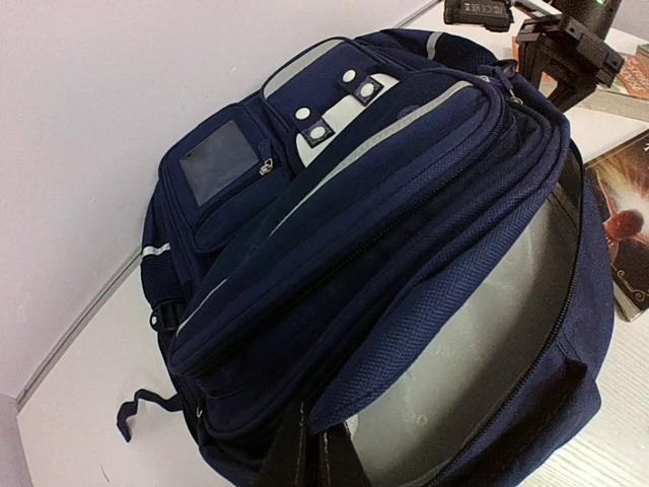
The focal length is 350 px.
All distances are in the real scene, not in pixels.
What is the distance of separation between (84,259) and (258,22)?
39.6 cm

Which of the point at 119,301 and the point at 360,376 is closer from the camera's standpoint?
the point at 360,376

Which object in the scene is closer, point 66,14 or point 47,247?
point 66,14

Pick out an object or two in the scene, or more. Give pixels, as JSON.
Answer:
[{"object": "student bag", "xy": [335, 202]}]

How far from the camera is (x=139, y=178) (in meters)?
0.402

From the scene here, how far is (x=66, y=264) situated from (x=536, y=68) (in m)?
0.561

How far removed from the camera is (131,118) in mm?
358

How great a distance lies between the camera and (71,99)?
296 millimetres

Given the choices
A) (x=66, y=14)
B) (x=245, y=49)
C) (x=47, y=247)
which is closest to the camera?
(x=66, y=14)

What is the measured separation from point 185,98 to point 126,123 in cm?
8.1

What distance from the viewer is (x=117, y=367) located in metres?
0.325

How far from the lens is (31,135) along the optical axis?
0.280 metres

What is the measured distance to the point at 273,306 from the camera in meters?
0.132

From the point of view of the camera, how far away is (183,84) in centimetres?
38.1

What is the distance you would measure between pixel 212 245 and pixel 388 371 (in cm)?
23.4

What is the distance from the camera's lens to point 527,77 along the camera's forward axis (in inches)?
8.98

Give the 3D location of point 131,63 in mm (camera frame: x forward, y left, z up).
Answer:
(324, 212, 200)

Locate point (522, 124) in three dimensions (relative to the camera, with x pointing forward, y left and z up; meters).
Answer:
(0.129, -0.092, 0.050)
